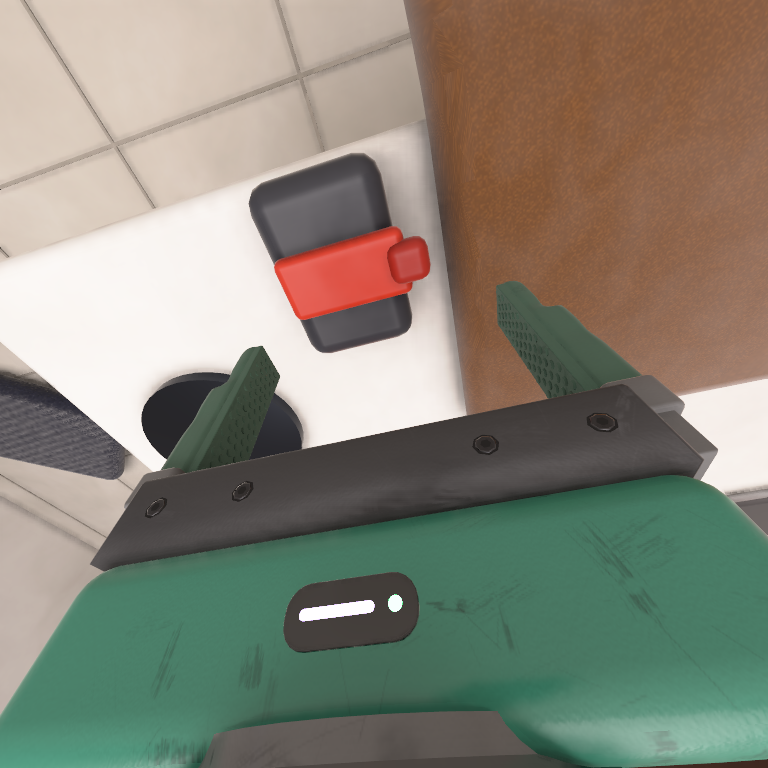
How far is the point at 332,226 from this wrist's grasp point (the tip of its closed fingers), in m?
0.099

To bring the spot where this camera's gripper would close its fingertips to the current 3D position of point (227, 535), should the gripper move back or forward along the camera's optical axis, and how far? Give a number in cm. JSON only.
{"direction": "back", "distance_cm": 9.2}

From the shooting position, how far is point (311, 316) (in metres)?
0.232

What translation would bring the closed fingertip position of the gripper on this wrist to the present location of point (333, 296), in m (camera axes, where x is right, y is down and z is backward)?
(-0.033, -0.038, -0.071)

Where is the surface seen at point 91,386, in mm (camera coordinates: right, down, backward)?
(-316, 3, -339)

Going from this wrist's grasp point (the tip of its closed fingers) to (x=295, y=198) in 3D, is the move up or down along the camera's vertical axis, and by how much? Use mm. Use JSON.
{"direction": "up", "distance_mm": 91}

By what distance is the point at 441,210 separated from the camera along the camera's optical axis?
0.223 metres

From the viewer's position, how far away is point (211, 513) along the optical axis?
6.3 centimetres

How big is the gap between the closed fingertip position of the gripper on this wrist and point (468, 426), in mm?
95

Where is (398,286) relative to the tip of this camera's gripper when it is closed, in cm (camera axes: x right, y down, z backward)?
(1.3, -4.4, -6.8)

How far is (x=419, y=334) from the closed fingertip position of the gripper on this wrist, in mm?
170

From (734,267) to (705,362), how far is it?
94mm

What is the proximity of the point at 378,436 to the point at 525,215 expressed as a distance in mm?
213

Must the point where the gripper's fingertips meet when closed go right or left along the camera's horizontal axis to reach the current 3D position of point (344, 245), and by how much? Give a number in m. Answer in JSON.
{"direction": "left", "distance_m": 0.023}

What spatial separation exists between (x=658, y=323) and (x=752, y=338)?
96mm

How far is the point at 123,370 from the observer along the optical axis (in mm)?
328

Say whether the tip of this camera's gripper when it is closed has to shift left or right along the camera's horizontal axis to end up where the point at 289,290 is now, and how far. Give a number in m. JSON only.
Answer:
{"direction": "left", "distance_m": 0.063}

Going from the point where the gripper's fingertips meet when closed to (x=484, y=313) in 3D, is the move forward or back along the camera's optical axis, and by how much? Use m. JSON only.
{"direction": "forward", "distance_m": 0.103}

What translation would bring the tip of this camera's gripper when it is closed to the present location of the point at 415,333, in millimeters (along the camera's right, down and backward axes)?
(34, -27, -163)

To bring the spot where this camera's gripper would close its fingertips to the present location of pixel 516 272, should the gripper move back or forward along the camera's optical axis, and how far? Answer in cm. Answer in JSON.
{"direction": "forward", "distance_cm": 8.4}
